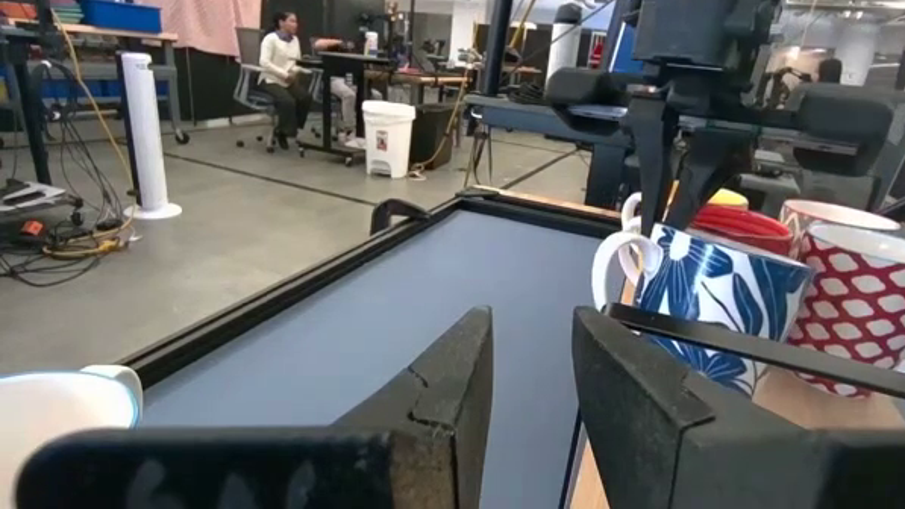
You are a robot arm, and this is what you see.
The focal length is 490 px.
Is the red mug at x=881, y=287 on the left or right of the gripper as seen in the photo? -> right
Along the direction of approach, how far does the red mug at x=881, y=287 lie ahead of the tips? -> 19.2 cm
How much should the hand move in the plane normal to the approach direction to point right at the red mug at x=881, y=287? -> right by 24.5 cm, down by 8.2 cm
